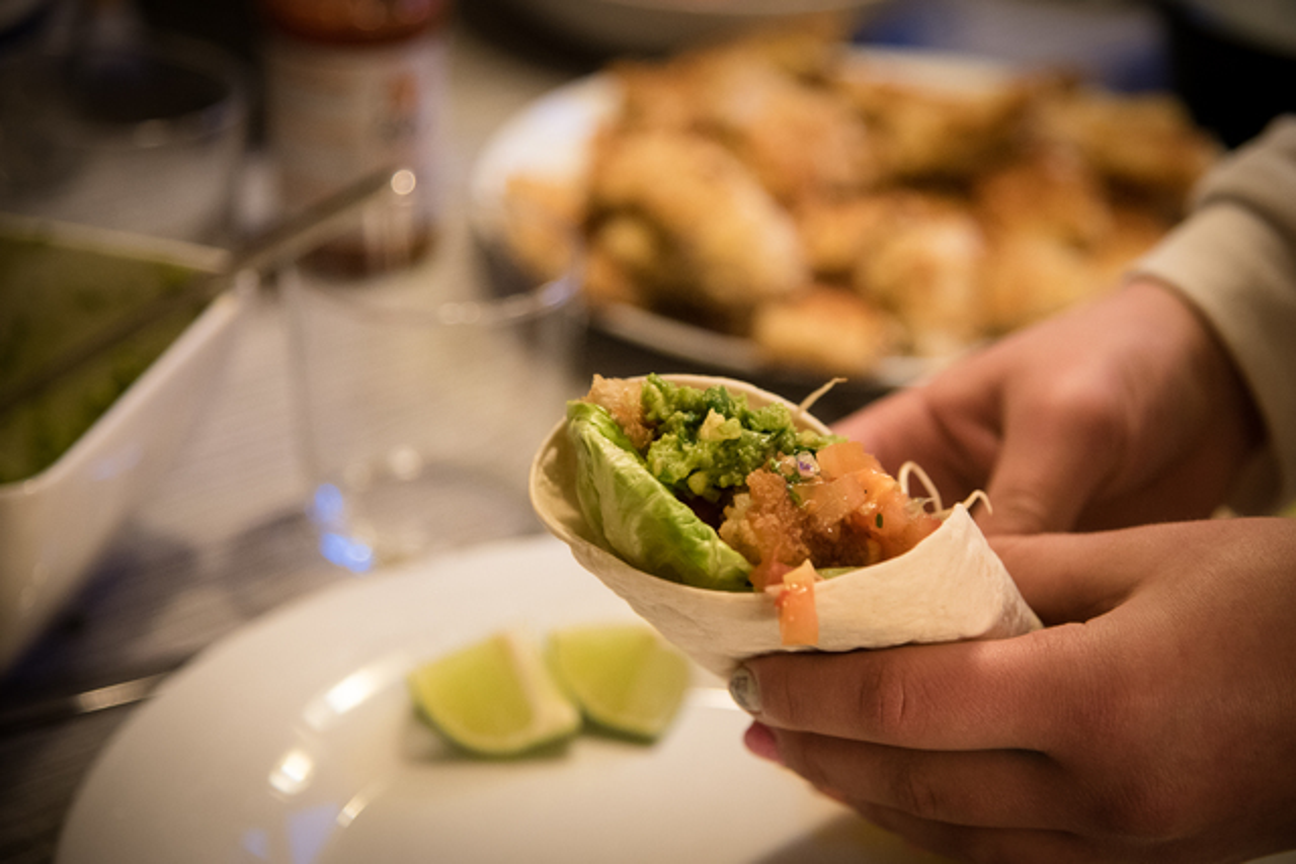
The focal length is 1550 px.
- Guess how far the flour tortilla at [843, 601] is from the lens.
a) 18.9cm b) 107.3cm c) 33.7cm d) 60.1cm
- c) 33.7cm
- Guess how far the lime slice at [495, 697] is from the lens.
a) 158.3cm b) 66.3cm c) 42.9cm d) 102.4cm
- c) 42.9cm
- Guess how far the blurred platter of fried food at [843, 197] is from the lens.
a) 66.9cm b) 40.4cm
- a) 66.9cm
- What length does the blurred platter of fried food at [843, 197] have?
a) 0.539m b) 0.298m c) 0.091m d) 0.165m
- b) 0.298m
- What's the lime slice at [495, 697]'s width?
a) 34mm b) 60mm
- a) 34mm
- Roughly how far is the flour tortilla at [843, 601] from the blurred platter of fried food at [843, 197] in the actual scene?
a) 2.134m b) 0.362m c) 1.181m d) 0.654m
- b) 0.362m
